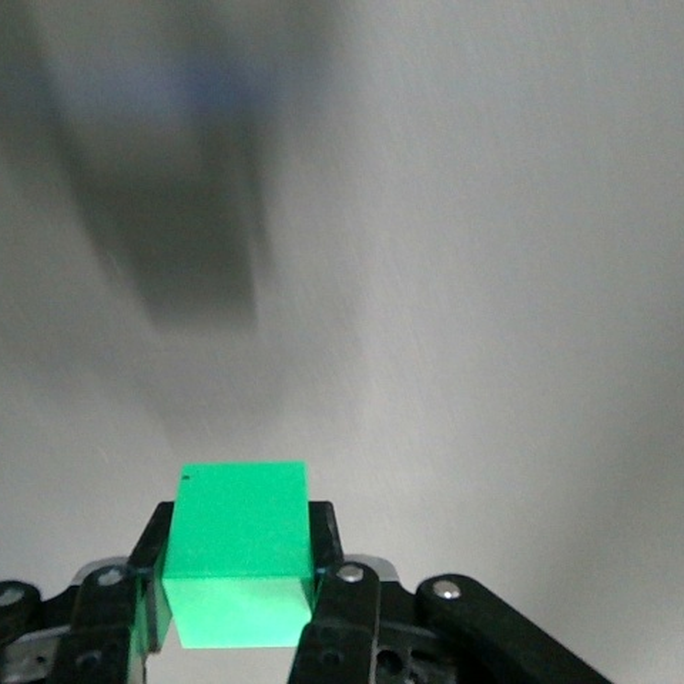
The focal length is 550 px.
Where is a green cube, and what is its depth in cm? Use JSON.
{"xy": [240, 573], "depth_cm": 12.4}
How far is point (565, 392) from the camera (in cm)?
21.0
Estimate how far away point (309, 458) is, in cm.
23.2
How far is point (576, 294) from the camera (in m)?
0.181
